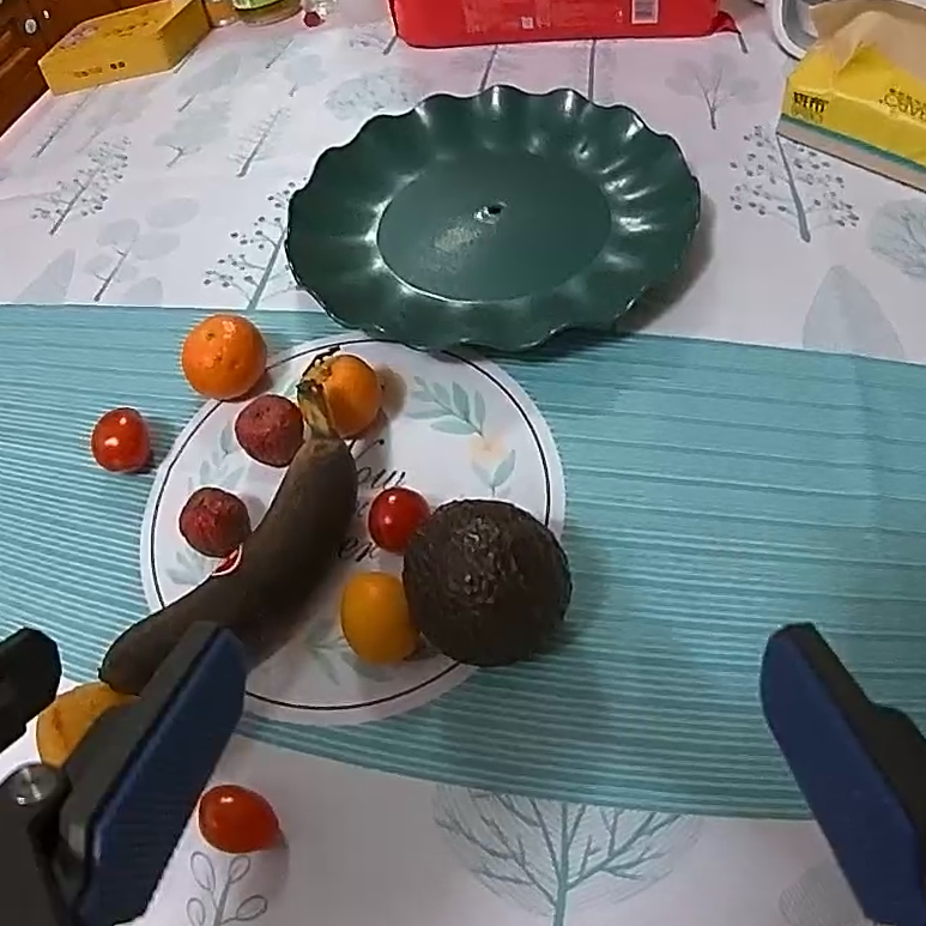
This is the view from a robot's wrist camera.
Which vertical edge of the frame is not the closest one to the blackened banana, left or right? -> Right.
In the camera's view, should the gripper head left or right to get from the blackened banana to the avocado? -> Right.
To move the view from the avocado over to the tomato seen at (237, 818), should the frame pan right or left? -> Left.
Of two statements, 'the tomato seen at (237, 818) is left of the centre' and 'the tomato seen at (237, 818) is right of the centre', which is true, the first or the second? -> The first.
